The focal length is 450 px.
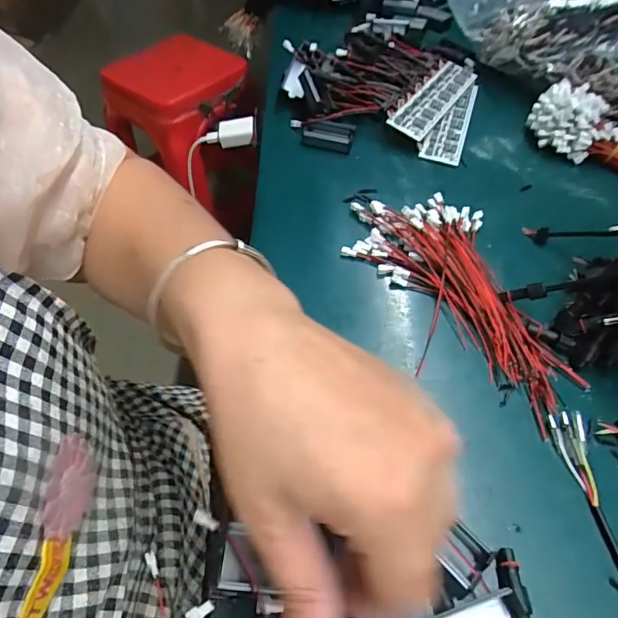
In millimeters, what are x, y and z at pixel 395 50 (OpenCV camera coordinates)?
(105, -313, 543)

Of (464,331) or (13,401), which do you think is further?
(464,331)

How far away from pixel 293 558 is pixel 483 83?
22.35 inches

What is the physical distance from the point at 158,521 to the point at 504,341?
257mm

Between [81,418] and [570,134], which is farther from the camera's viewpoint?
[570,134]

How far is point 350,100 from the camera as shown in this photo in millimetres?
487

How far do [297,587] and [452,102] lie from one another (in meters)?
0.51

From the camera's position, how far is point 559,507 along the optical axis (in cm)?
26.2

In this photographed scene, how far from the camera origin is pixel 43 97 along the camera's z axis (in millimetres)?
229

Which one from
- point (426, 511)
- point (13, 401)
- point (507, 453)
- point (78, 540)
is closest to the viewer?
point (426, 511)

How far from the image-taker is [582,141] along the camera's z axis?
0.44 m

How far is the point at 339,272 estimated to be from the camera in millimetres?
380

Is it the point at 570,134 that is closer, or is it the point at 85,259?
the point at 85,259

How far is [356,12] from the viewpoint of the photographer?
664 millimetres

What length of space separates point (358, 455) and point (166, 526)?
18.6 centimetres

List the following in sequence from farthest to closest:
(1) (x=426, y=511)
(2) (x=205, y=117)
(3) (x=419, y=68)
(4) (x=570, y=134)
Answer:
(2) (x=205, y=117), (3) (x=419, y=68), (4) (x=570, y=134), (1) (x=426, y=511)

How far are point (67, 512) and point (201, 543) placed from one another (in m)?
0.13

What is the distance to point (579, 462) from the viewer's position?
273 millimetres

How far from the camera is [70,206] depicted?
242 mm

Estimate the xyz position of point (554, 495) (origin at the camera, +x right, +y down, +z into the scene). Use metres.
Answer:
(0.145, 0.111, 0.266)

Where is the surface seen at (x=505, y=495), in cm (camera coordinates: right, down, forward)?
(11.6, 11.0, 26.5)

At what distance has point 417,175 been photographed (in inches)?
17.52

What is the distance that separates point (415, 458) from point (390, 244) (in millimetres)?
259
